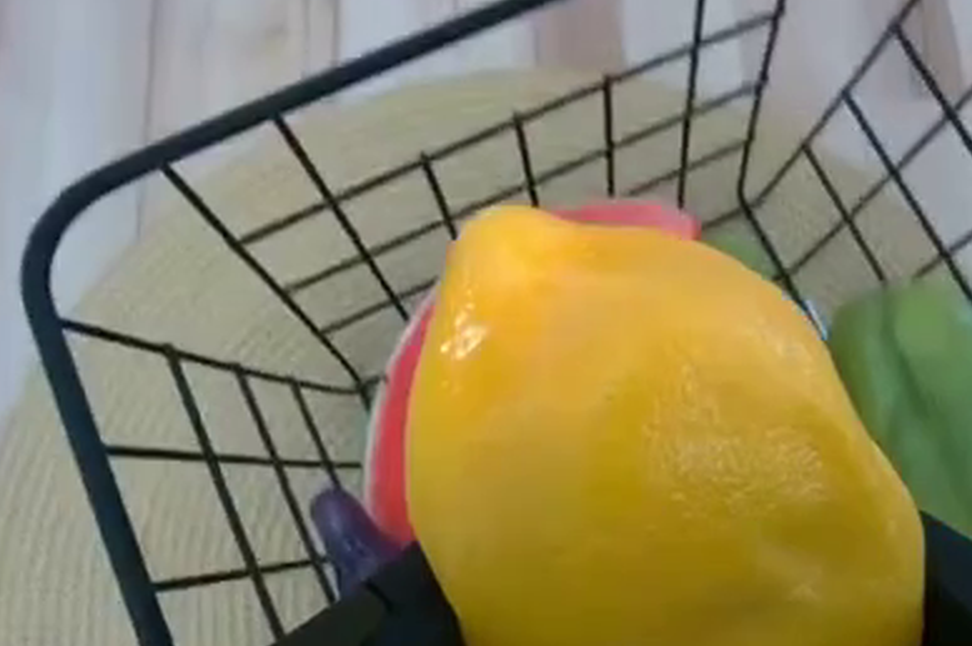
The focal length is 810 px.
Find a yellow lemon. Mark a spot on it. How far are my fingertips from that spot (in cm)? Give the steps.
Where the fingertips would meet: at (664, 520), depth ≈ 11.0 cm
Yellow lemon: at (667, 524), depth ≈ 7.2 cm
Forward = object depth − fingertip depth = 7.2 − 11.0 = -3.8 cm
Right of the fingertips ≈ -0.3 cm
Down from the fingertips ≈ -0.6 cm
Straight-line distance = √(forward² + right² + down²) = √((-3.8)² + (-0.3)² + (-0.6)²) = 3.9 cm
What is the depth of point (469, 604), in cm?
7.3
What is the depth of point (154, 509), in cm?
27.2
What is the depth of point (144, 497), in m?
0.273
